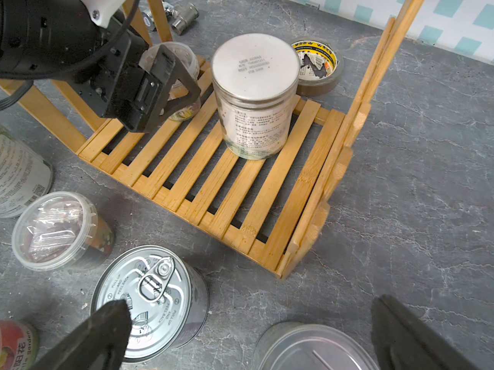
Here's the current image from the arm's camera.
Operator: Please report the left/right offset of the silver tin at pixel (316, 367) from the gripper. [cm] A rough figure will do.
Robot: right 4 centimeters
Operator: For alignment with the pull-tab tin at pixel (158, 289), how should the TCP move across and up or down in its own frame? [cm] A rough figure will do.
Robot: left 7 centimeters / down 7 centimeters
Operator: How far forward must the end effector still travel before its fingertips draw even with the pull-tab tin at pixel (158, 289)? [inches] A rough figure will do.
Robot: 3 inches
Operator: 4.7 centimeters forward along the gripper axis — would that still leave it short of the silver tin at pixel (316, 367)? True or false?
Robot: false
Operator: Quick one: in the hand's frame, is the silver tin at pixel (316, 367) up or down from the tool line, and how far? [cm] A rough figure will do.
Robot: down 7 centimeters
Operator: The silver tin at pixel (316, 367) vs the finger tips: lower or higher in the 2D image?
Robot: lower
